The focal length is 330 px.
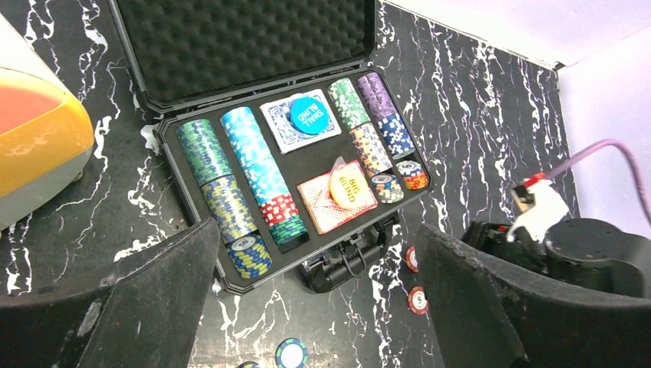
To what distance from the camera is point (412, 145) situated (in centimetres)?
47.5

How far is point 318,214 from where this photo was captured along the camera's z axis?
39.6 centimetres

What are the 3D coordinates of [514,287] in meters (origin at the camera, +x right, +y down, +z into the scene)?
(0.044, 0.023, 0.074)

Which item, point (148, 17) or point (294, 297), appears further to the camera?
point (294, 297)

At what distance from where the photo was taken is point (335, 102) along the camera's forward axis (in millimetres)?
450

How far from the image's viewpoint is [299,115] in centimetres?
40.2

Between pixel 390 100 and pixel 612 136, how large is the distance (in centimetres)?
59.7

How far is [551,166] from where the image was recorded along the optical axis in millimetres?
712

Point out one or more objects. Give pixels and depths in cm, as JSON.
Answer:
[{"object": "blue card deck", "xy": [280, 120], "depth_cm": 40.7}, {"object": "yellow button", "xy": [345, 188], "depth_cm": 40.1}]

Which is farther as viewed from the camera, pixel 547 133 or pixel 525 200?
pixel 547 133

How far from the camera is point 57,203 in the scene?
0.345 metres

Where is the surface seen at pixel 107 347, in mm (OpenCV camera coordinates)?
(-47, 35, 72)

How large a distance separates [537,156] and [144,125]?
73.9cm

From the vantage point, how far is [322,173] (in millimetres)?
419

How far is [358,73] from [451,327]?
16.95 inches

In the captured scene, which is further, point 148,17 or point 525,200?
point 525,200

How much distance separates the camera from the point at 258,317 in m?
0.400

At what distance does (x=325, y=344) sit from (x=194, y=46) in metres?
0.393
